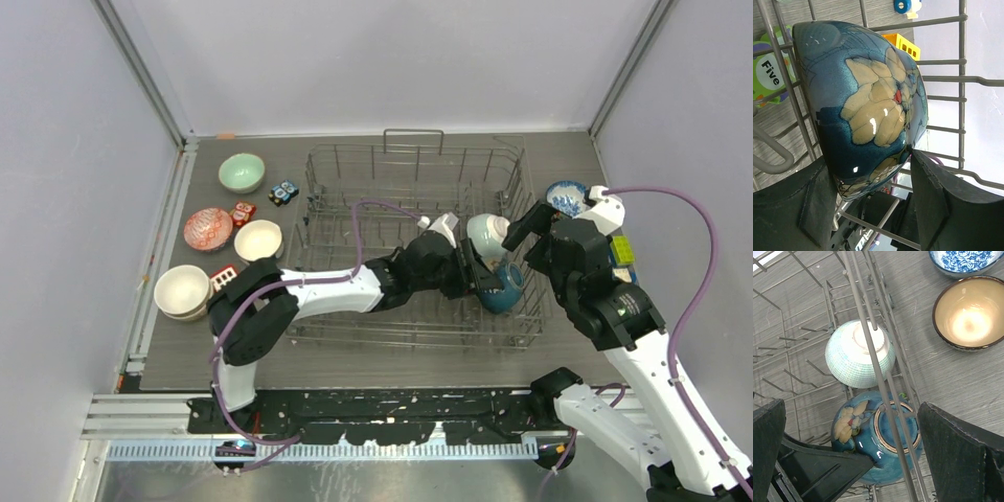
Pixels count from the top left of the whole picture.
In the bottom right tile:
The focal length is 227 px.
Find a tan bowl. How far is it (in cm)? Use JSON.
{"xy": [976, 312], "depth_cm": 35.7}
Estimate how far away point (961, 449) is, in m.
0.090
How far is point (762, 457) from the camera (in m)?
0.113
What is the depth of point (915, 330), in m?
0.405
